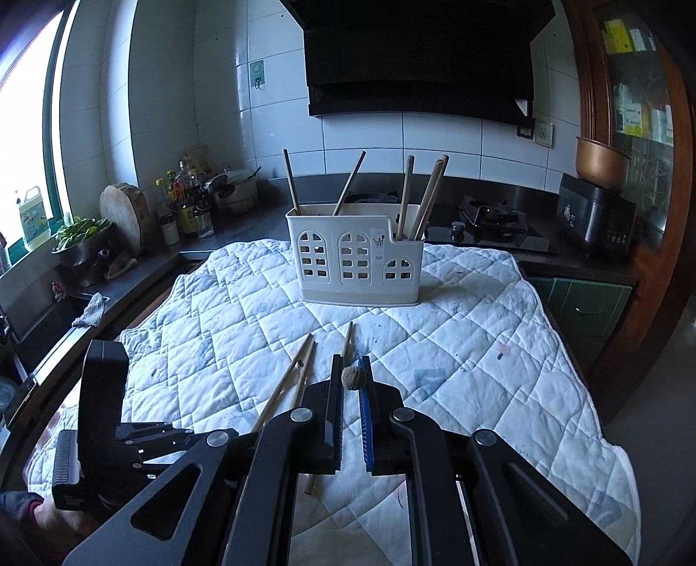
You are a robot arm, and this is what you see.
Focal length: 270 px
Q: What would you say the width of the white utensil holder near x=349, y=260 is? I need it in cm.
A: 18.6
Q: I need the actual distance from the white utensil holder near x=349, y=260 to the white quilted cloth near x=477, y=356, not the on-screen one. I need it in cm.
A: 21.8
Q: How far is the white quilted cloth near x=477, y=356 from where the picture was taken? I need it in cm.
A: 30.6
